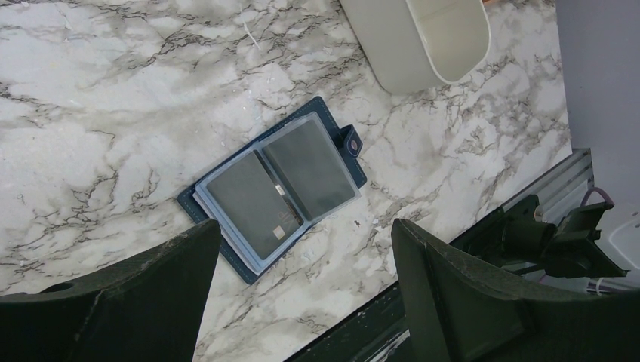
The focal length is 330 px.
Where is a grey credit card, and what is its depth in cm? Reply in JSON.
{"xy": [243, 190], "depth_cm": 27.8}
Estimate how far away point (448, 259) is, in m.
0.094
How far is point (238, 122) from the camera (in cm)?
28.5
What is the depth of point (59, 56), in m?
0.219
